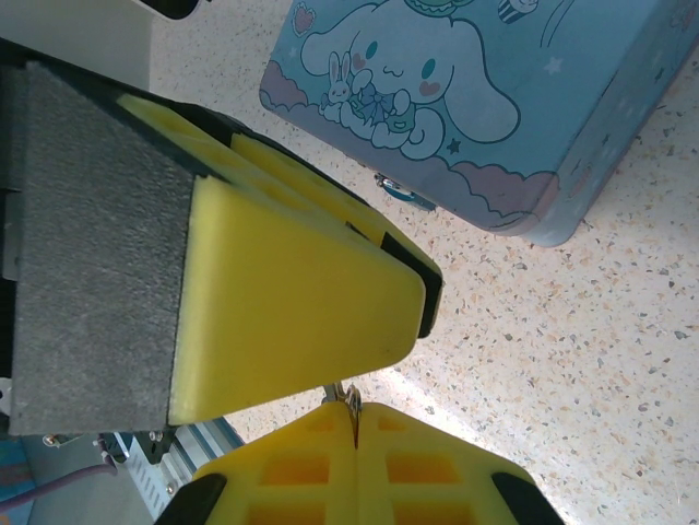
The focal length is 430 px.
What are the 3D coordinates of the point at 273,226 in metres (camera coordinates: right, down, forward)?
(-0.010, -0.005, 0.057)

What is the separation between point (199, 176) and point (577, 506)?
22.2 cm

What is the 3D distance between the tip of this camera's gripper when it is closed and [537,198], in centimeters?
9.9

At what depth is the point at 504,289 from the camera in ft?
0.730

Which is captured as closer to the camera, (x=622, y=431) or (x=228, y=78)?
(x=622, y=431)

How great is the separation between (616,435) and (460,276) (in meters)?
0.103

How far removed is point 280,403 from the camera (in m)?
0.320

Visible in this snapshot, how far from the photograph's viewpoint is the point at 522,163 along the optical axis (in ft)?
0.482

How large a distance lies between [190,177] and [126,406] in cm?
3.4

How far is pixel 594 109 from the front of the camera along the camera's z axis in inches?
5.32

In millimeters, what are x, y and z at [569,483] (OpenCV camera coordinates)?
(101, 100, 196)

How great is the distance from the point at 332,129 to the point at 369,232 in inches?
5.13

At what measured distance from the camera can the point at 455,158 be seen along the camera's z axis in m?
0.164

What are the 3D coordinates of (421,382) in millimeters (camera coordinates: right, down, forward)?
(41, 67, 248)

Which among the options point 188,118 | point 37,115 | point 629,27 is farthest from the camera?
point 629,27

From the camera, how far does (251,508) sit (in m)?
0.058

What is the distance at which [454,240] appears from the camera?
242mm

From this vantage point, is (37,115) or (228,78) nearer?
(37,115)

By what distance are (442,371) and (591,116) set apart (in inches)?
5.96

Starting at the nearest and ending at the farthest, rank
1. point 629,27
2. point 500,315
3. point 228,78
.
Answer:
point 629,27, point 500,315, point 228,78

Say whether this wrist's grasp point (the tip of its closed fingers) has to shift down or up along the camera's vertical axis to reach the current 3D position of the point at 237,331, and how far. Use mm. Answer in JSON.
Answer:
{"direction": "up", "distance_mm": 26}

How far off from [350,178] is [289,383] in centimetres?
24.3

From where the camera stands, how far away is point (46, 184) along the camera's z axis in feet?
0.201

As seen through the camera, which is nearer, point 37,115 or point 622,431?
point 37,115

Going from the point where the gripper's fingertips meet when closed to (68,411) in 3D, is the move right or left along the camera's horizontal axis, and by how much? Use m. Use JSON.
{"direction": "left", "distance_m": 0.044}

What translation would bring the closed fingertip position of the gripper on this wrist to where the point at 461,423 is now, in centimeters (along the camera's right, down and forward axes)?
(5.8, 5.0, 13.8)

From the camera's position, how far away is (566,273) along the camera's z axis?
0.204 m
